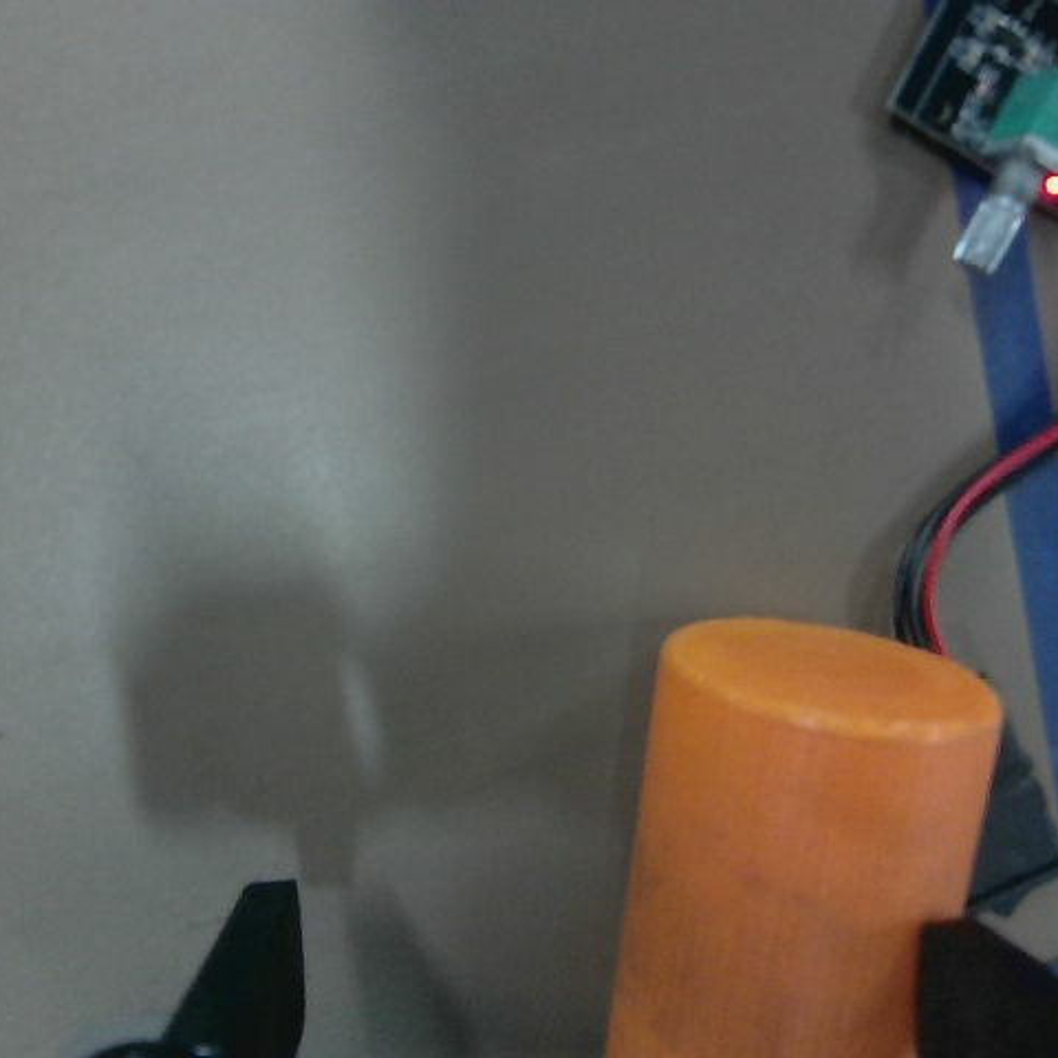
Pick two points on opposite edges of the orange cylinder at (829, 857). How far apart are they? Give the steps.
Physical size: about 4.3 cm
Endpoints: (638, 831), (970, 877)
Size in the image = sqrt((970 - 638)^2 + (877 - 831)^2) = 335 px
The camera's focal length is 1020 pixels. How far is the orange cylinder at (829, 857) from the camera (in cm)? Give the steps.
Depth = focal length * physical size / size in the image = 1020 * 4.3 / 335 = 13.1 cm
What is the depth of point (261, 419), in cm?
15.0
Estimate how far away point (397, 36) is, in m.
0.141
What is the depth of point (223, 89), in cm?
14.0
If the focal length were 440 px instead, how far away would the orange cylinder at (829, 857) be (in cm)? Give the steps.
Depth = focal length * physical size / size in the image = 440 * 4.3 / 335 = 5.6 cm
